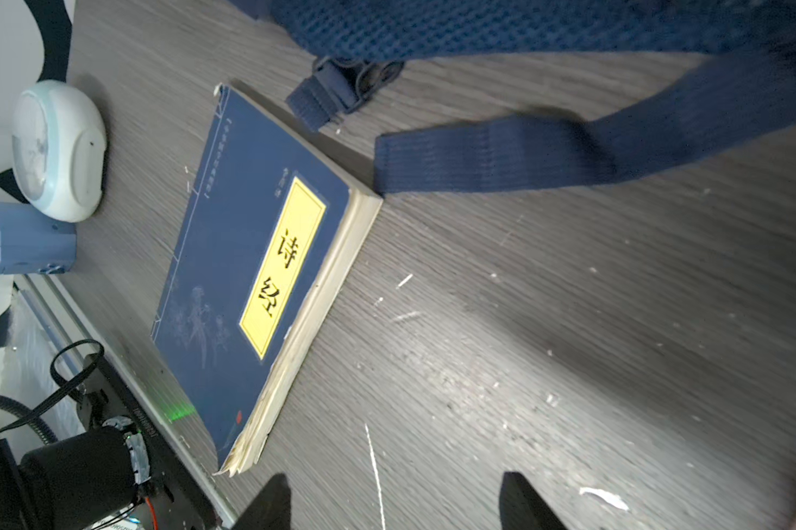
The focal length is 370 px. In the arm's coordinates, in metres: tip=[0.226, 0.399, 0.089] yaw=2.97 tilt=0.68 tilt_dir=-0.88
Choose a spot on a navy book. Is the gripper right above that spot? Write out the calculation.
Navy book: pixel (250, 269)
Spot straight below the gripper: (495, 405)
Gap right in the image ≈ -0.134 m
Gap up in the image ≈ 0.053 m
Image right, in the arm's axes = (cos(yaw), sin(yaw)) = (cos(2.97), sin(2.97)) = (-0.985, 0.171)
Image up, in the arm's axes = (-sin(yaw), cos(yaw)) = (-0.171, -0.985)
Move = gap right × image right + gap up × image up = -0.134 × (-0.985, 0.171) + 0.053 × (-0.171, -0.985) = (0.123, -0.075) m
New position = tip + move = (0.226, 0.399) + (0.123, -0.075) = (0.349, 0.324) m
Distance to move = √(0.123² + (-0.075)²) = 0.144 m
Lined up (within 0.02 m)? 0.144 ≥ 0.02, so no
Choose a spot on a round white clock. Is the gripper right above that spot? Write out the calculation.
Round white clock: pixel (58, 150)
Spot straight below the gripper: (495, 405)
Gap right in the image ≈ -0.336 m
Gap up in the image ≈ 0.138 m
Image right, in the arm's axes = (cos(yaw), sin(yaw)) = (cos(2.97), sin(2.97)) = (-0.985, 0.171)
Image up, in the arm's axes = (-sin(yaw), cos(yaw)) = (-0.171, -0.985)
Move = gap right × image right + gap up × image up = -0.336 × (-0.985, 0.171) + 0.138 × (-0.171, -0.985) = (0.307, -0.193) m
New position = tip + move = (0.226, 0.399) + (0.307, -0.193) = (0.533, 0.206) m
Distance to move = √(0.307² + (-0.193)²) = 0.363 m
Lined up (within 0.02 m)? 0.363 ≥ 0.02, so no
